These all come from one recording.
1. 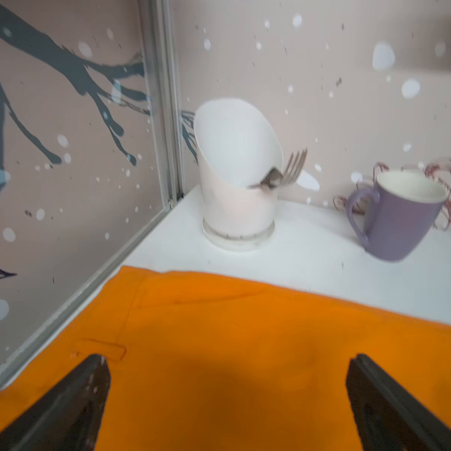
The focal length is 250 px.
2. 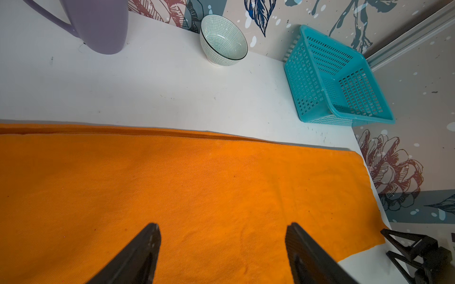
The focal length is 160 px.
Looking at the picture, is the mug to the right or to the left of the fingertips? Left.
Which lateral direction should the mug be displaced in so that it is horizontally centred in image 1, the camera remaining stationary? Left.
